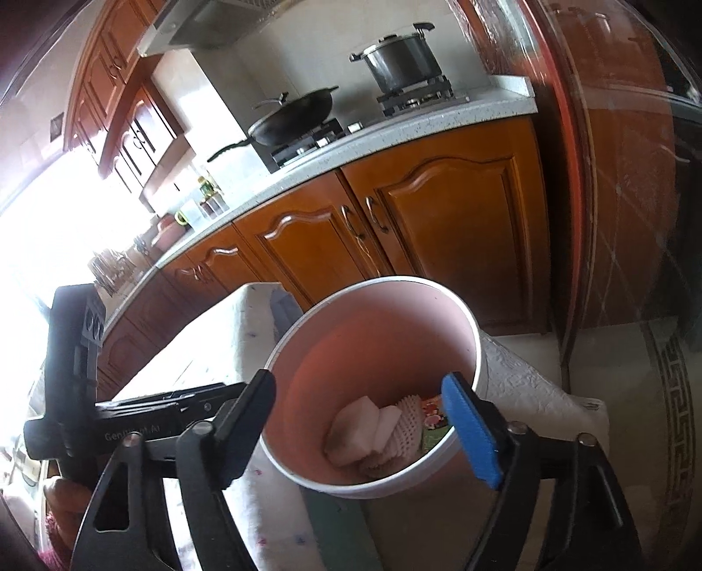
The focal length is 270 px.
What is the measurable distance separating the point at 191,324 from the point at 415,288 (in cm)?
49.3

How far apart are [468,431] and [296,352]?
0.23 meters

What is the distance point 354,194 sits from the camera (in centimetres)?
63.8

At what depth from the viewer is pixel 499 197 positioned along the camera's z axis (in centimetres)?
51.1

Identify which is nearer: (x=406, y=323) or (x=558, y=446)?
(x=558, y=446)

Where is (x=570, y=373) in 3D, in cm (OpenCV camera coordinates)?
(66.0, 22.3, 62.0)

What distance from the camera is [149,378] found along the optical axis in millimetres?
455

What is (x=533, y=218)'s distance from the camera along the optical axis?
1.672 feet

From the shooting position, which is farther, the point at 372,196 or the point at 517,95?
the point at 372,196

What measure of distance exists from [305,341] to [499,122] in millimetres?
522

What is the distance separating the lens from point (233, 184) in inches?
43.07

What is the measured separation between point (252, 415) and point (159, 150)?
1567 mm

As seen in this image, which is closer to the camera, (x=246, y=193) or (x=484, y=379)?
(x=484, y=379)

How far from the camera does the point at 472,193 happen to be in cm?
52.9

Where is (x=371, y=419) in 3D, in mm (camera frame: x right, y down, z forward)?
(18, 138, 295)

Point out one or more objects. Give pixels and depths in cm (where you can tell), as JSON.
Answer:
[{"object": "wok", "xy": [294, 118], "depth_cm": 70.8}, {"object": "wrapper", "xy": [432, 415], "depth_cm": 29.4}, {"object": "stone counter", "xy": [395, 131], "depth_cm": 46.3}, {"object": "foam net", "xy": [405, 426]}, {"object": "bin", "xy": [351, 351], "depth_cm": 31.9}, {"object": "steel pot", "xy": [404, 57]}]

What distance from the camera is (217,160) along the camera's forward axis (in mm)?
1004

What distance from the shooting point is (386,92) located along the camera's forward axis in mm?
623
